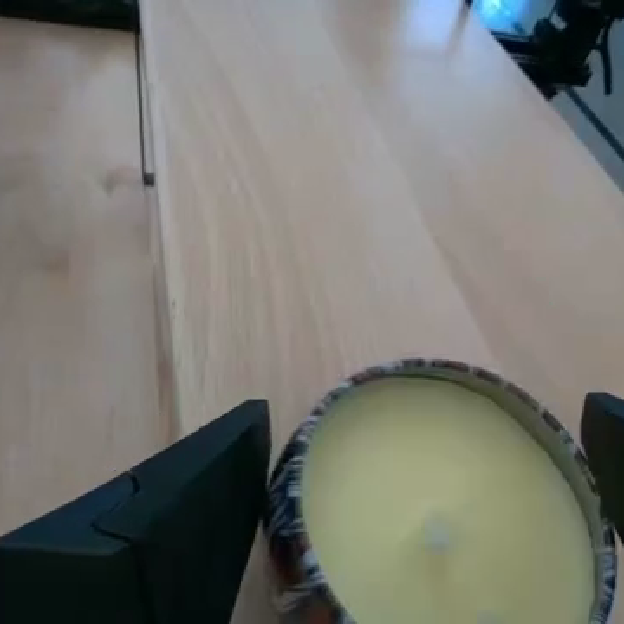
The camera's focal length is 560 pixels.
> Is the small patterned candle jar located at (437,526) within reach for the gripper fingertips if they can only go 0.47 inches in a straight line? (Y/N)
N
> Assuming the candle tin located at (299,595) does not move, does the gripper need to slide leftward to line up with it? (Y/N)
Y
